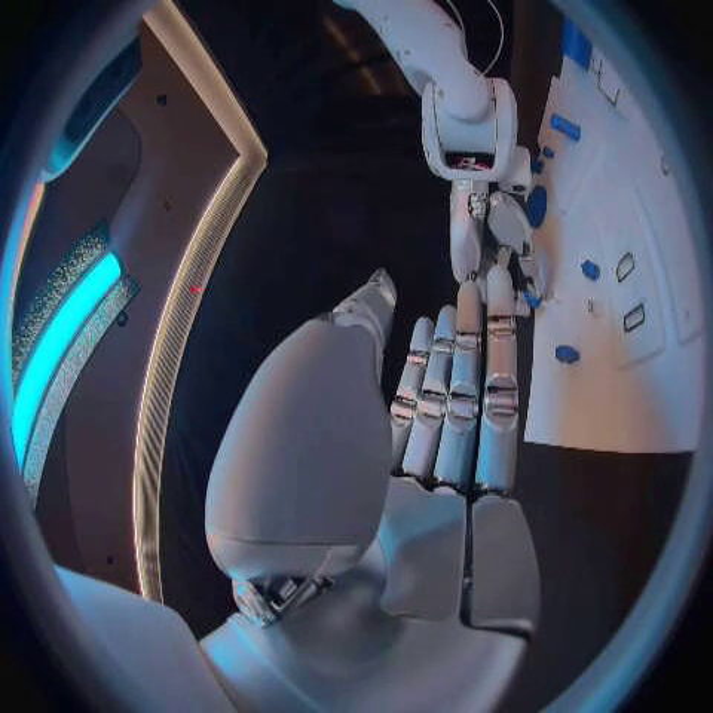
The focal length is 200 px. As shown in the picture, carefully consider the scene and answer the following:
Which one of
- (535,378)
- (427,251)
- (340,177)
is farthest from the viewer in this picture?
(340,177)

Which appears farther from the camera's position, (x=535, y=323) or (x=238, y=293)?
(x=238, y=293)

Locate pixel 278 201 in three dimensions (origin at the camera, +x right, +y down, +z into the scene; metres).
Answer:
(-0.507, -0.778, 1.053)

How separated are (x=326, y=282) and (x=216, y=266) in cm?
91.4

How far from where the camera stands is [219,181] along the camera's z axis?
1.061m

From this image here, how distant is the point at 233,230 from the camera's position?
1.139m

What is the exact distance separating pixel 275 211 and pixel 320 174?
12.60 inches

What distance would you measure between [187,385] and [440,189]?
160.3 cm

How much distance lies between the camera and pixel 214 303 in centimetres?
101.4

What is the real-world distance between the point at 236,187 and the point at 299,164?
0.529 m

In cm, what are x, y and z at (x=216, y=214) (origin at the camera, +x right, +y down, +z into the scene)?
(-102.1, -81.1, 107.5)

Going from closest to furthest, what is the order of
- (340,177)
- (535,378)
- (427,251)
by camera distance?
(535,378), (427,251), (340,177)

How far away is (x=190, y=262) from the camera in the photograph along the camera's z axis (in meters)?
0.983

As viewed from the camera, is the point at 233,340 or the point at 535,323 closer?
the point at 535,323

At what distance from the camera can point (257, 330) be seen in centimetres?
86.4

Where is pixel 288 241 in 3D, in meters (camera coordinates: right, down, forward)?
(-0.363, -0.474, 0.930)

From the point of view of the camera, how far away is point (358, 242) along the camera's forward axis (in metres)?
0.805

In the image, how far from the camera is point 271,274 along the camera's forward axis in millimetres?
915

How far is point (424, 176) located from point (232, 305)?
3.673 feet

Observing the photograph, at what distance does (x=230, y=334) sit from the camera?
91.3cm

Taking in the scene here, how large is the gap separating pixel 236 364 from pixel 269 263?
1.439 ft

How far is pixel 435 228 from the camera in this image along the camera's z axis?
0.722 meters
